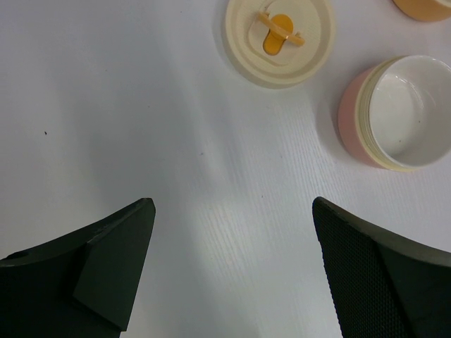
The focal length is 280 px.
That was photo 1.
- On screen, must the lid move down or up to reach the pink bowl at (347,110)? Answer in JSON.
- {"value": "down"}
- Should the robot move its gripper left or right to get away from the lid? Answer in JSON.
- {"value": "left"}
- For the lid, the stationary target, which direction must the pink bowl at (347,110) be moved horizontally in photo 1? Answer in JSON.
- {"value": "left"}
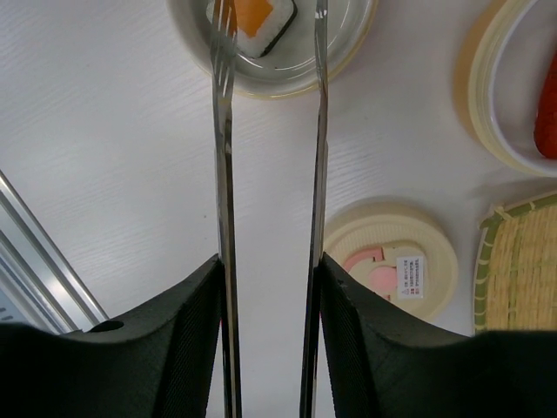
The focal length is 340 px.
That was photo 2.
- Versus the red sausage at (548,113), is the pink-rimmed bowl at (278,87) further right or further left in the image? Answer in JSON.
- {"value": "left"}
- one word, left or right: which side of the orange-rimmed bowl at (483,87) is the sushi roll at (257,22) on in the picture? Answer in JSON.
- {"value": "left"}
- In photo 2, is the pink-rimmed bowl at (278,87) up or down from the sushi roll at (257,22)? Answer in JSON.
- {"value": "down"}
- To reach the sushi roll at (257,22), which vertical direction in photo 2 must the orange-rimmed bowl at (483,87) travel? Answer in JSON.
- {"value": "up"}
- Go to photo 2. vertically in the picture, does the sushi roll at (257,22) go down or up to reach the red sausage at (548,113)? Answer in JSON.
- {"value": "down"}
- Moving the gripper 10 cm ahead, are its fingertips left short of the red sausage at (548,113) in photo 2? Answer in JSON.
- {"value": false}
